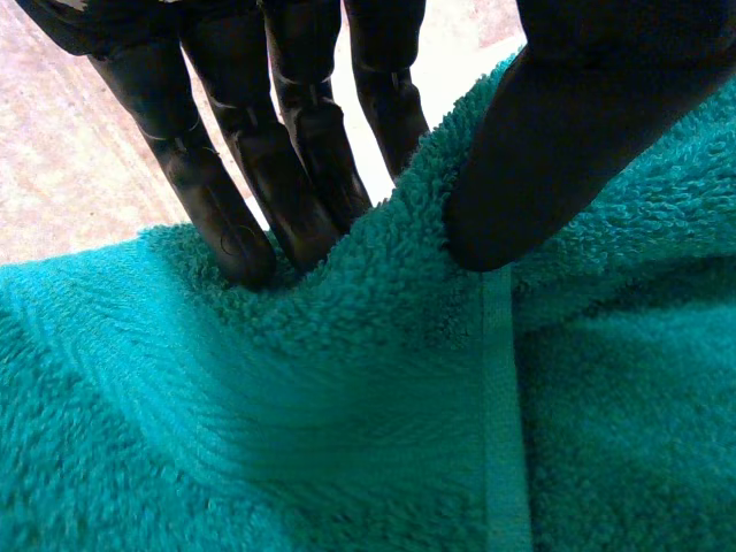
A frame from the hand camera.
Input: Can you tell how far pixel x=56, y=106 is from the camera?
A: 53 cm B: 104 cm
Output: A: 53 cm
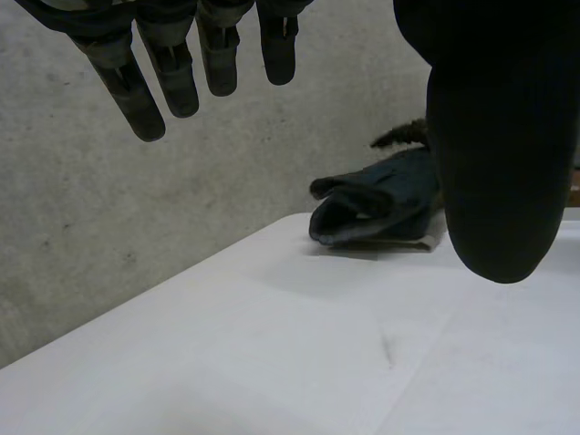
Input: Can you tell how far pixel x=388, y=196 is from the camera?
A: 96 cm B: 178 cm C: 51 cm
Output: C: 51 cm
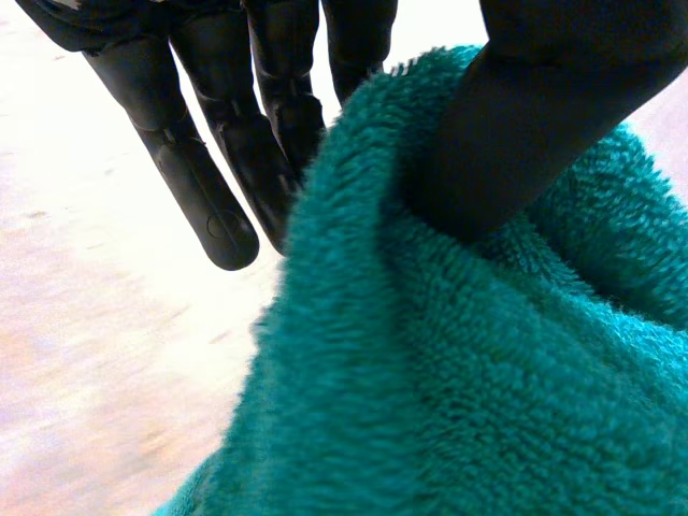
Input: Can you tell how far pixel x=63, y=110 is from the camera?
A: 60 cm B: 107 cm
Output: A: 60 cm
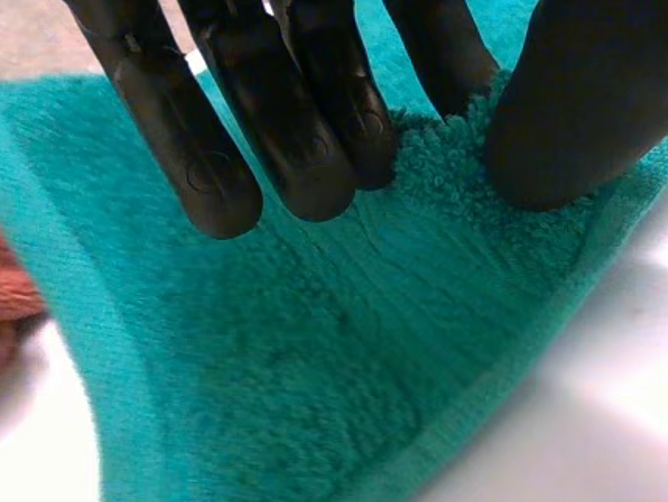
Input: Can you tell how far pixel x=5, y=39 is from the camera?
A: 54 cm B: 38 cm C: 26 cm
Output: A: 54 cm
